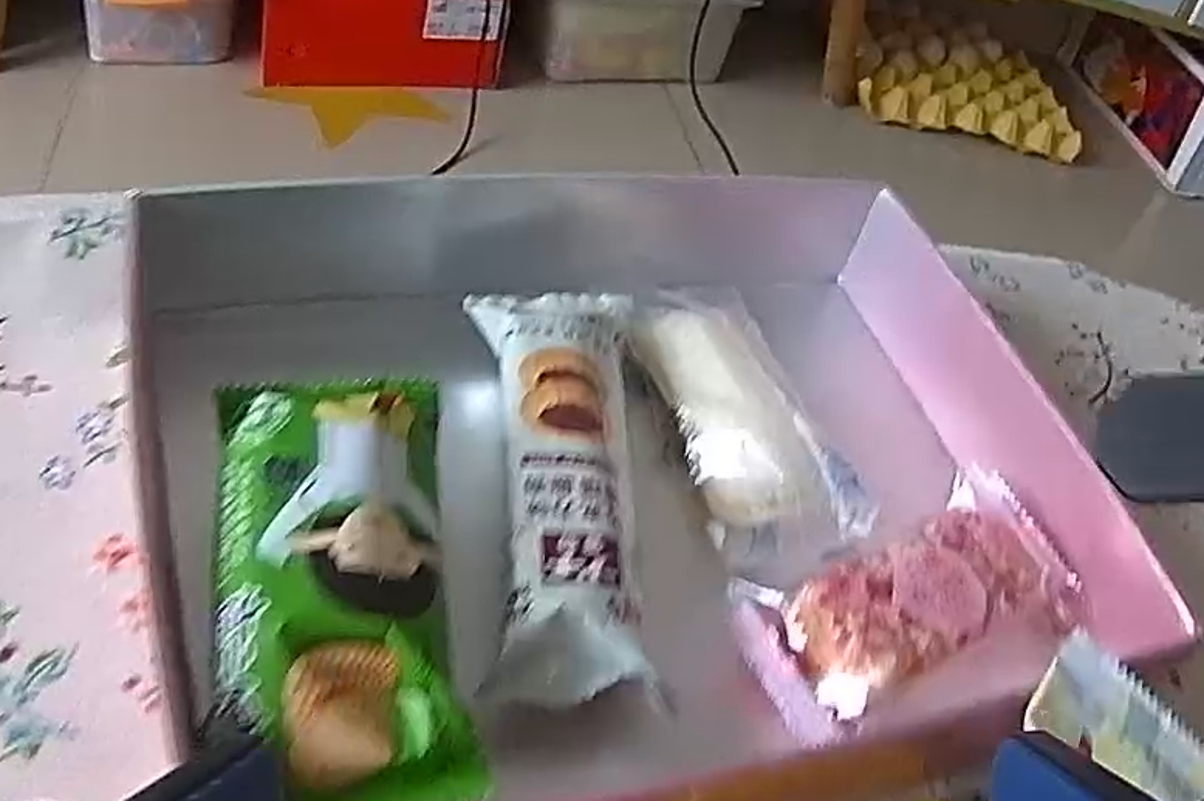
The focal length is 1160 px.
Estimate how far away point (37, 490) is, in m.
0.27
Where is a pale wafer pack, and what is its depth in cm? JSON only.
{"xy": [738, 419], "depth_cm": 31.8}
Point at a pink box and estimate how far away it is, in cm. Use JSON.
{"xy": [1014, 419], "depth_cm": 33.8}
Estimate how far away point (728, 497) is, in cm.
30.9
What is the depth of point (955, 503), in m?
0.32
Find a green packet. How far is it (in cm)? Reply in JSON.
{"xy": [336, 569], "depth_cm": 22.4}
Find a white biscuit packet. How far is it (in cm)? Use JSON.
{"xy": [570, 509], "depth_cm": 27.0}
